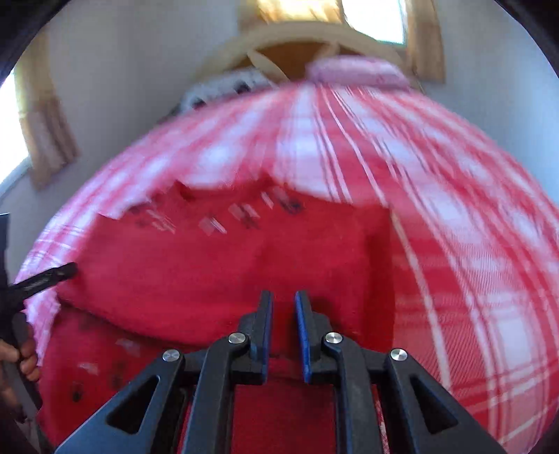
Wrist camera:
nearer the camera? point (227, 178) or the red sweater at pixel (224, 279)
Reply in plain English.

The red sweater at pixel (224, 279) sits closer.

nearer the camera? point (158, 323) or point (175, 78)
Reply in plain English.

Point (158, 323) sits closer.

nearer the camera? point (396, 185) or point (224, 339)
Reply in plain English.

Point (224, 339) sits closer.

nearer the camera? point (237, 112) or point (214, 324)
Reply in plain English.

Point (214, 324) sits closer.

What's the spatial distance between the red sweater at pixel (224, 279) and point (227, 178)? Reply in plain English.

I get 193mm.

